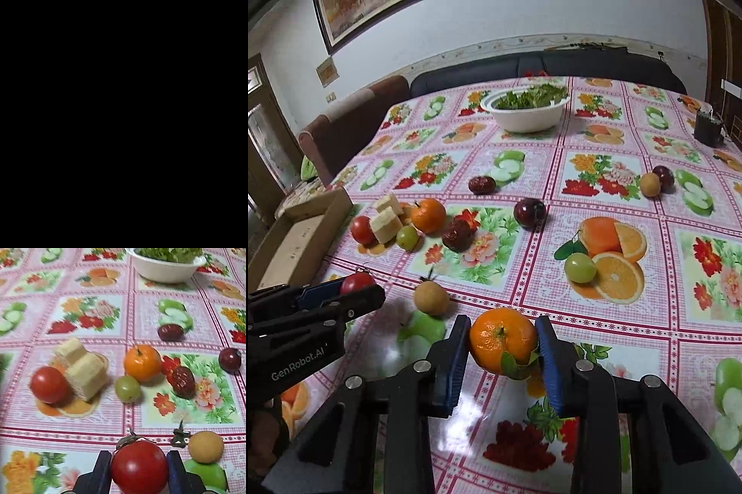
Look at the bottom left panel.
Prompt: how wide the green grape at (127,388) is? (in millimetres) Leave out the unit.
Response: 22

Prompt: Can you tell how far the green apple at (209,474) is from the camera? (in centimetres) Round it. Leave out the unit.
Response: 16

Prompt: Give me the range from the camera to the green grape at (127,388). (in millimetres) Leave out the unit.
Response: 181

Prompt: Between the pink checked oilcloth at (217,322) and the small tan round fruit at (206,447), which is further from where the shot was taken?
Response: pink checked oilcloth

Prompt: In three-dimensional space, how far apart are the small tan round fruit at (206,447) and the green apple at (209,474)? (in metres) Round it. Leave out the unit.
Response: 0.03

